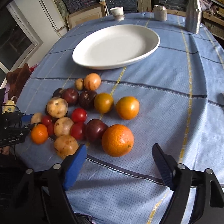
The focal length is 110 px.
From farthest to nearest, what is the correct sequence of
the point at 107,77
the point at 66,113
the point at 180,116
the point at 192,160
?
the point at 107,77
the point at 66,113
the point at 180,116
the point at 192,160

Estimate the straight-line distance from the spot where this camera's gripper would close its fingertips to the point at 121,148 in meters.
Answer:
0.007

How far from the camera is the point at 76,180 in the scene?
13.7 cm

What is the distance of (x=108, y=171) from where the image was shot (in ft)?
0.474

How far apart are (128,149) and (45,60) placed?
0.559m

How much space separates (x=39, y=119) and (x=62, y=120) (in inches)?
3.80

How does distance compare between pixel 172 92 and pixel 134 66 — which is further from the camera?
pixel 134 66

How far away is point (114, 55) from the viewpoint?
260 mm

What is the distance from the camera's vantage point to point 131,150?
6.20 inches

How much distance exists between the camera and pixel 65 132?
0.574 feet

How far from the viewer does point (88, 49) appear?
0.999ft

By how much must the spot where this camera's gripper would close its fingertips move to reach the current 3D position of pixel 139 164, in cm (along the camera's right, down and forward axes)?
(3.0, 3.7, 1.6)

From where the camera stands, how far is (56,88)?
28.6 centimetres

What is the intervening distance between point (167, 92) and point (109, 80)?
129 millimetres

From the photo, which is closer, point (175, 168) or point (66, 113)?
point (175, 168)

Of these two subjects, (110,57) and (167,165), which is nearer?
(167,165)

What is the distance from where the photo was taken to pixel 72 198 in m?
0.109

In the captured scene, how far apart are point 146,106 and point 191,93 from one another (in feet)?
0.334

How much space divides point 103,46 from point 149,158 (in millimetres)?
333

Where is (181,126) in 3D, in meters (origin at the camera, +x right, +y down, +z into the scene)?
(0.116, 0.022, 0.149)

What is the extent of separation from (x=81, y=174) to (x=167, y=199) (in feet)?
0.455

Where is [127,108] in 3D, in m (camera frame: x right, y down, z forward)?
(0.023, -0.006, 0.160)

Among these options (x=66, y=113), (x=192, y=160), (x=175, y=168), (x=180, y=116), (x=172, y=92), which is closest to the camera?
(x=175, y=168)

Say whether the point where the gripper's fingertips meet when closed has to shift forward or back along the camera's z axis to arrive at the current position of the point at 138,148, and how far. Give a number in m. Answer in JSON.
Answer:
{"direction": "forward", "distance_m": 0.030}

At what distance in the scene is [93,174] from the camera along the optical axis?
14.3cm

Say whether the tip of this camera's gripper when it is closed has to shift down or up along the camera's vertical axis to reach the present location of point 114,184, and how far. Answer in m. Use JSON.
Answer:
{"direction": "down", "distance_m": 0.056}

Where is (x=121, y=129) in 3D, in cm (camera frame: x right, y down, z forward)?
(1.3, 2.3, 14.1)
